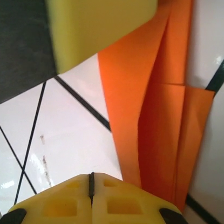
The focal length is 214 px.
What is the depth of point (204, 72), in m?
0.07
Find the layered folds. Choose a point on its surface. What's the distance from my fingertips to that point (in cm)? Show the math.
Where the fingertips would meet: pixel (91, 186), depth ~ 9.3 cm
Layered folds: pixel (157, 116), depth ~ 8.6 cm
Forward = object depth - fingertip depth = 8.6 - 9.3 = -0.7 cm
Right of the fingertips ~ 2.6 cm
Down from the fingertips ~ -3.1 cm
Distance = sqrt(forward**2 + right**2 + down**2) = sqrt((-0.7)**2 + 2.6**2 + (-3.1)**2) = 4.1 cm
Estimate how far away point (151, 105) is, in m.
0.09
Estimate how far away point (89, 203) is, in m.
0.07
